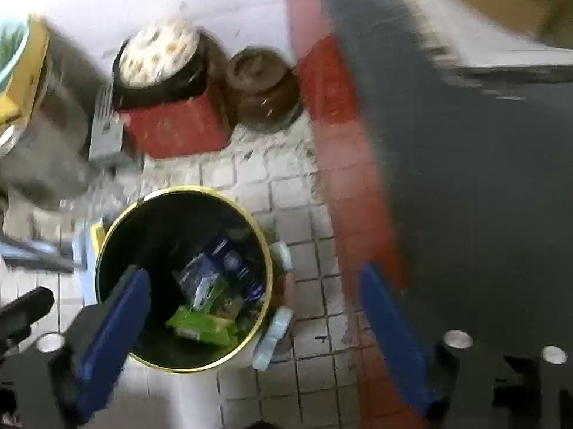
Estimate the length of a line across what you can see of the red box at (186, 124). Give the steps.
Actual size ≈ 27.4 cm
Opposite edges: (135, 142), (226, 111)
Size in pixels = √((226 - 135)² + (142 - 111)²) = 96 px
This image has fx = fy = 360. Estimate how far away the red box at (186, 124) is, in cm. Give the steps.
Depth = focal length × actual size / size in pixels = 360 × 27.4 / 96 = 102.8 cm
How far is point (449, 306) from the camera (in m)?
0.143
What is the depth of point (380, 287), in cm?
10.6
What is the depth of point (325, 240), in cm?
91.7
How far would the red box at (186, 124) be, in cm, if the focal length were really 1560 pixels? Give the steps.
Depth = focal length × actual size / size in pixels = 1560 × 27.4 / 96 = 445.2 cm
